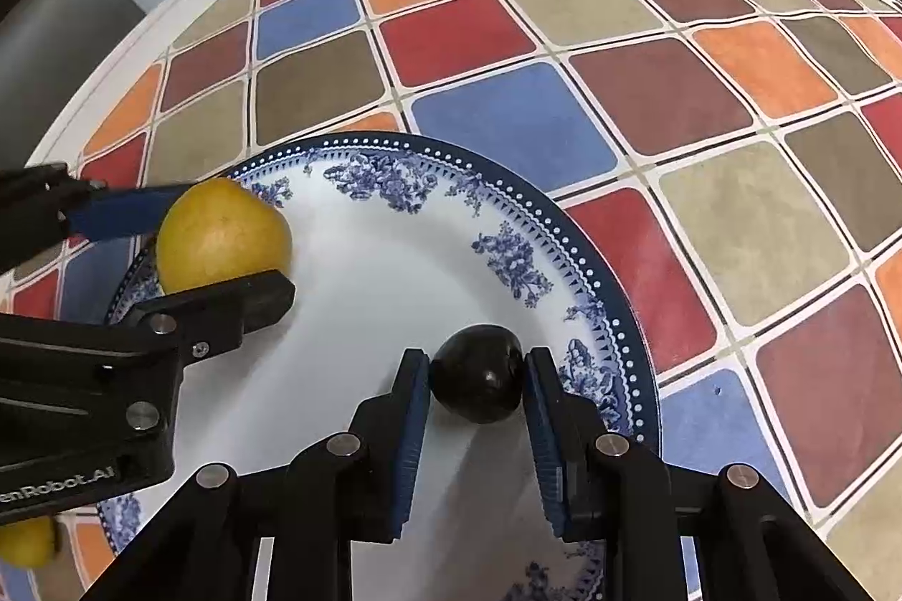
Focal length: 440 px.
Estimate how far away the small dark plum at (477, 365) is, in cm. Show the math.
True size: about 2.7 cm
Edge pixels: (477, 324), (477, 423)
Size in the image = 423 - 324 = 99 px
Depth = focal length * true size / size in the image = 440 * 2.7 / 99 = 12.0 cm
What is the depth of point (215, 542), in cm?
4.7
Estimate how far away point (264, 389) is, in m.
0.134
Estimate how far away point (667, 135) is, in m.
0.166
